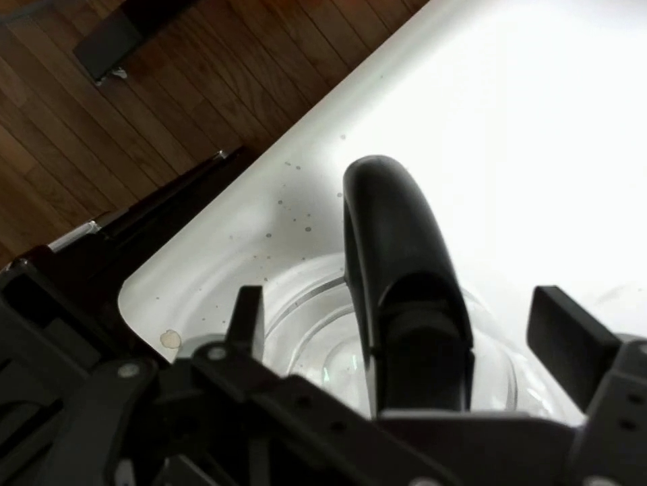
Q: In this picture, how far from the camera is point (461, 134)?
A: Roughly 26.3 centimeters.
Q: Compute the depth of point (271, 234) in camera coordinates.
A: Roughly 27.3 centimeters.
Q: what depth is point (366, 145) at
A: Roughly 26.2 centimeters.
Q: Which is closer to the camera if you compare point (97, 356) and point (374, 22)?
A: Point (97, 356).
Q: How far from the camera would you say point (643, 443) is?
A: Roughly 8.0 centimeters.
Q: Work out how far point (61, 35) is from the camera's viewpoint.
A: Roughly 111.1 centimeters.
Q: Kindly provide the distance between point (374, 22) and point (97, 356).
A: Roughly 101.5 centimeters.
